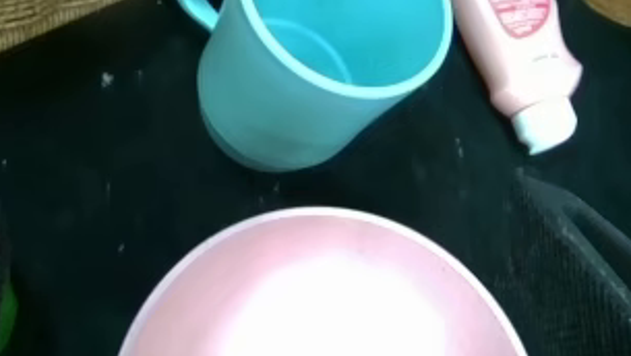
Which has more distance from the camera: pixel (588, 135) or pixel (431, 228)?
Pixel (588, 135)
So how far away from us is pixel (545, 5) in this picture? Roughly is fine. Don't use digits.
Three hundred seventy-four millimetres
Between pixel (588, 135) and pixel (431, 228), what's the distance? Roughly is fine. Don't use digits.
One hundred eighteen millimetres
So how far away from us is pixel (85, 69) in this picture? Roughly is fine. Don't use digits.
Two hundred ninety-four millimetres
Calculate the distance from pixel (201, 81) to pixel (85, 69). Roughly is fine. Don't use digits.
Fifty-five millimetres
What's the range from the camera to pixel (201, 81)? Roughly is fine. Don't use digits.
Two hundred ninety millimetres
What is the distance between the camera and pixel (199, 145)? Roughly is fine. Don't use digits.
Three hundred three millimetres
